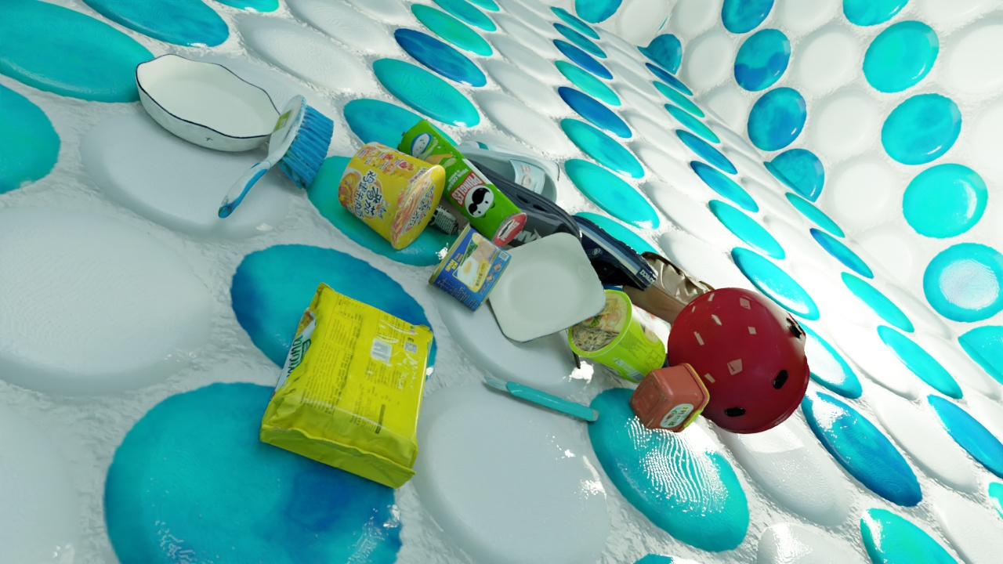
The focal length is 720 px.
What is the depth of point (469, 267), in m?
1.014
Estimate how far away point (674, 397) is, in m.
1.004
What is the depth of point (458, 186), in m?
1.087
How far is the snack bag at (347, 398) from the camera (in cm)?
77.7
